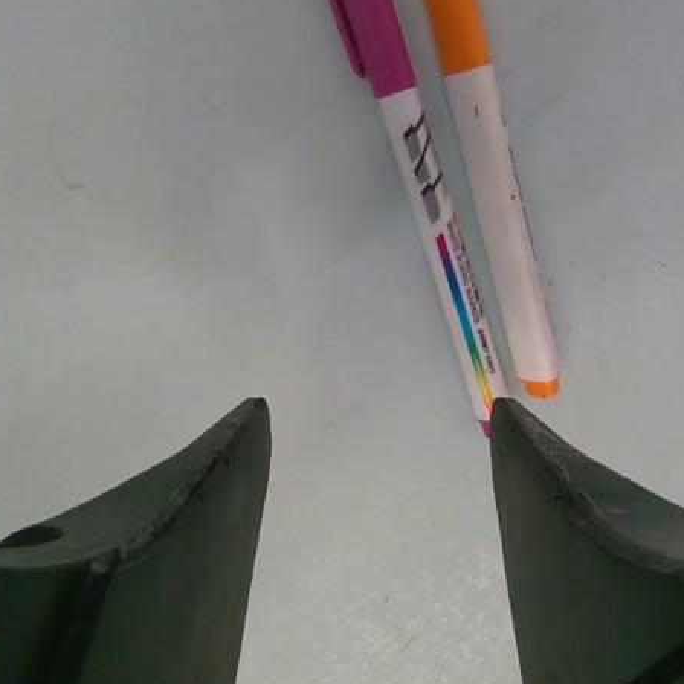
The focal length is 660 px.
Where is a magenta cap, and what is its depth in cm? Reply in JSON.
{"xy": [365, 14], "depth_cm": 15.3}
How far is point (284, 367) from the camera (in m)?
0.183
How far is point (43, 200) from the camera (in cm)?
16.0
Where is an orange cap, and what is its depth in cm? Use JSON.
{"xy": [460, 37], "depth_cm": 15.9}
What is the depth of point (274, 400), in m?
0.186
